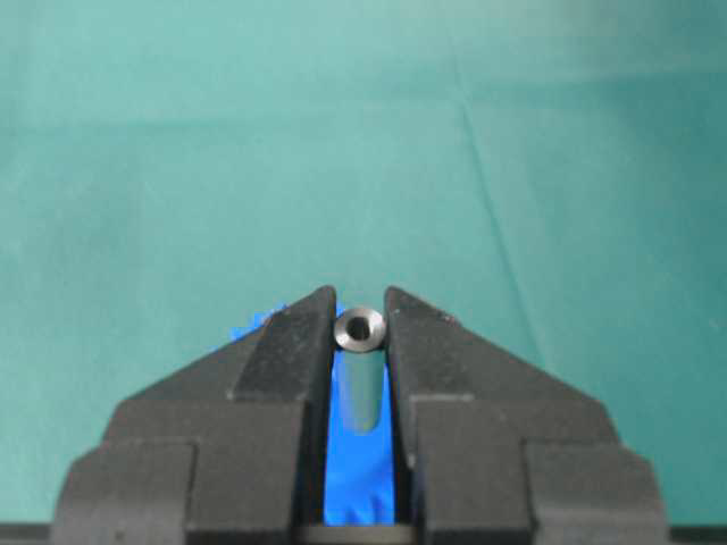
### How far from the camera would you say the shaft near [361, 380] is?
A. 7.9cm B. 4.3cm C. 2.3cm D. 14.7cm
D

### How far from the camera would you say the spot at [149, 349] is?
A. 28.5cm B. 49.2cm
A

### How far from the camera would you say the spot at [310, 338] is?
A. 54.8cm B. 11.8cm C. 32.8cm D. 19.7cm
B

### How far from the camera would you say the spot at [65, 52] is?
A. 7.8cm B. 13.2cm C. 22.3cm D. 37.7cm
D

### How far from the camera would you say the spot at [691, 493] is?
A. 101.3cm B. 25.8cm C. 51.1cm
B

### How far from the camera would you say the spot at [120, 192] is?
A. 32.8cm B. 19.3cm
A

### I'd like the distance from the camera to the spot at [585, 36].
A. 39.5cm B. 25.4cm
A

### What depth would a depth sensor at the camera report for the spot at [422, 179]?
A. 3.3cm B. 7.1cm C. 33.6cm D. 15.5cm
C

